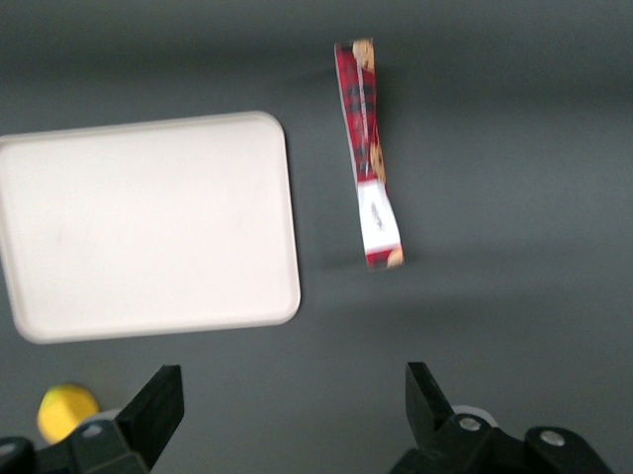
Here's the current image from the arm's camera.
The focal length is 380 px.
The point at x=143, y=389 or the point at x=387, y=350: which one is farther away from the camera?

point at x=387, y=350

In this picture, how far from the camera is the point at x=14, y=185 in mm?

481

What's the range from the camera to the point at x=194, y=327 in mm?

499

